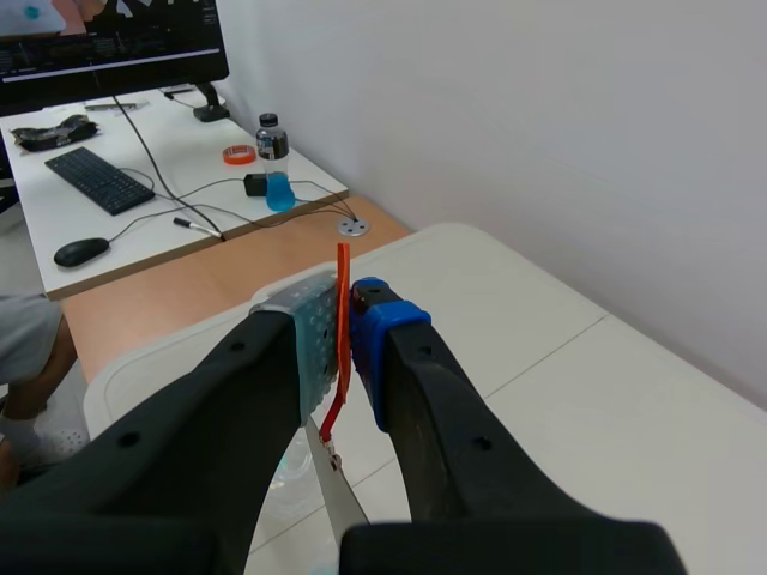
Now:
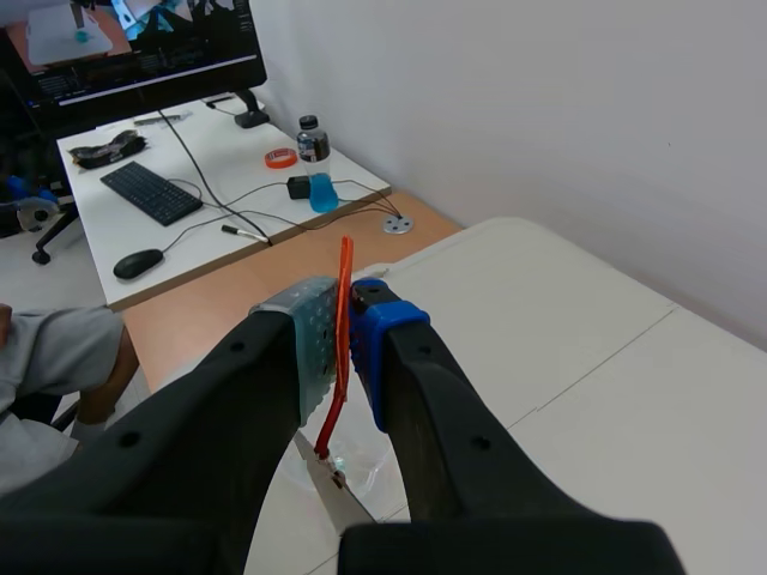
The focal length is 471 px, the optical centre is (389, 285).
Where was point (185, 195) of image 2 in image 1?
[136, 185]
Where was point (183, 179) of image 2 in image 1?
[136, 168]
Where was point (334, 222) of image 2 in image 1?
[290, 221]
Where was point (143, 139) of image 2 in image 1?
[94, 125]
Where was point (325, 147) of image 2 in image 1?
[284, 146]
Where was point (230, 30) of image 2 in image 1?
[193, 22]
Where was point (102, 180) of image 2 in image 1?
[47, 164]
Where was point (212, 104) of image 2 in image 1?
[171, 95]
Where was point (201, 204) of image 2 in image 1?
[153, 195]
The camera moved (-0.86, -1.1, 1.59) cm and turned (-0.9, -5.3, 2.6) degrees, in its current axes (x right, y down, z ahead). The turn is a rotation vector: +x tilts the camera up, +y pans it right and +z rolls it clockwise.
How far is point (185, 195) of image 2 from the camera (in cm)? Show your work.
Match in image 1: (136, 185)
Lens distortion: small
Without the rotation = (136, 185) rotated by (0.9, 5.3, -2.6) degrees = (185, 192)
Parallax in y = 192 - 195 = -3 px, too small to triangulate
Depth by eye: about 123.3 cm
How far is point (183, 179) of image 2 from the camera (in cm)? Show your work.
Match in image 1: (136, 168)
Lens distortion: small
Without the rotation = (136, 168) rotated by (0.9, 5.3, -2.6) degrees = (184, 176)
Parallax in y = 176 - 179 = -3 px, too small to triangulate
Depth by eye: about 133.6 cm
